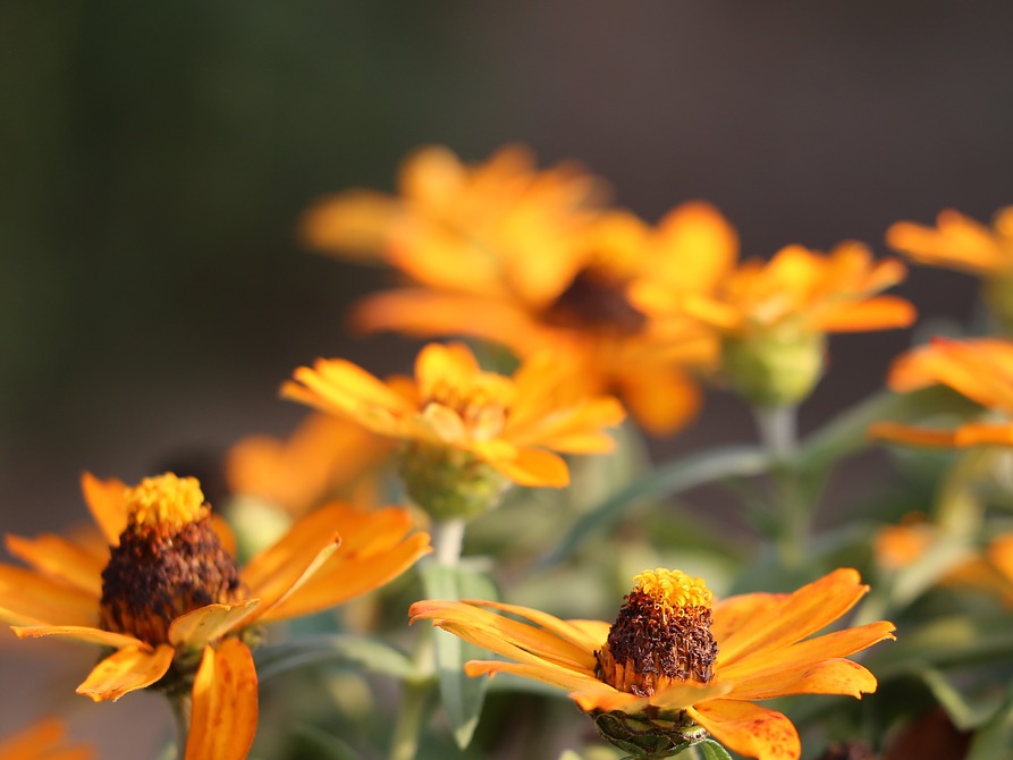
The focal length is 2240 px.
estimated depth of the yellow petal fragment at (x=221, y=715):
20.0 cm.
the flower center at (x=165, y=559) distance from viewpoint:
21.1 cm.
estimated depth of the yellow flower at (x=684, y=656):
20.3 cm.
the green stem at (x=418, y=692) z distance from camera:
23.0 cm.
